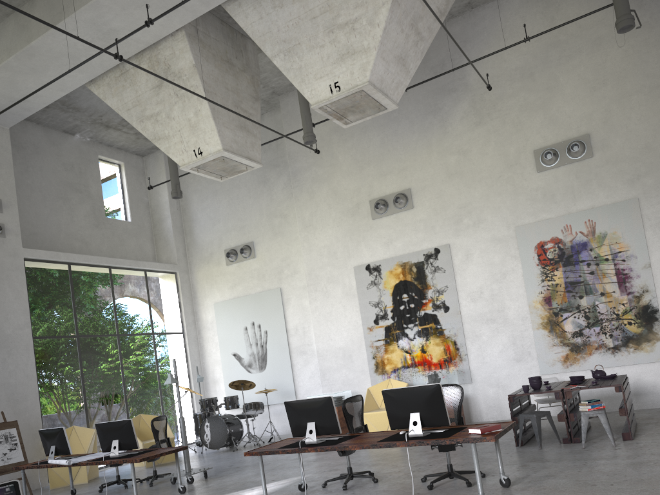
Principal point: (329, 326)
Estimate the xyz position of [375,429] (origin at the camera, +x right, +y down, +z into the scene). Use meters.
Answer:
(0.95, 2.16, 11.85)

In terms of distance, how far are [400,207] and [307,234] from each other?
257 cm

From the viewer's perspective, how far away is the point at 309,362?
1456cm

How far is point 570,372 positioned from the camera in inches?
434

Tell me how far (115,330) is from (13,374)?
838 inches

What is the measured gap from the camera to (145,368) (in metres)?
34.3

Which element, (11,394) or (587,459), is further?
(11,394)

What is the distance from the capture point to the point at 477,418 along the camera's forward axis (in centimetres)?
1194

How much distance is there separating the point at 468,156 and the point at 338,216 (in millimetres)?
3300

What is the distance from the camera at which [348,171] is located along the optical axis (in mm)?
13405

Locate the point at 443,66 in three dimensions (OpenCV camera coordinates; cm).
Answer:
(245, -561, 1220)

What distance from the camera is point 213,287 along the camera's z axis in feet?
53.0

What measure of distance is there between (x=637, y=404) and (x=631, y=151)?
466 centimetres

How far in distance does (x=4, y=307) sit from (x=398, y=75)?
904 centimetres

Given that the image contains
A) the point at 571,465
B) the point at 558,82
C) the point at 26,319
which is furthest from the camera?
the point at 26,319

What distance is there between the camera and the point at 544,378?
443 inches

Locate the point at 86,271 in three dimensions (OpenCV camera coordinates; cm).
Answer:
(-1414, -317, 3289)

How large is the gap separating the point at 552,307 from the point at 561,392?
3322 millimetres

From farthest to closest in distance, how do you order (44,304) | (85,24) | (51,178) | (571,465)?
(44,304) > (51,178) > (85,24) > (571,465)

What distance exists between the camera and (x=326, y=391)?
45.2 feet

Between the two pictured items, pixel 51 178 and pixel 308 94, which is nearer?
pixel 308 94

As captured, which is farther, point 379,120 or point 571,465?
point 379,120

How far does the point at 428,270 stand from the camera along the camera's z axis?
12.4 m
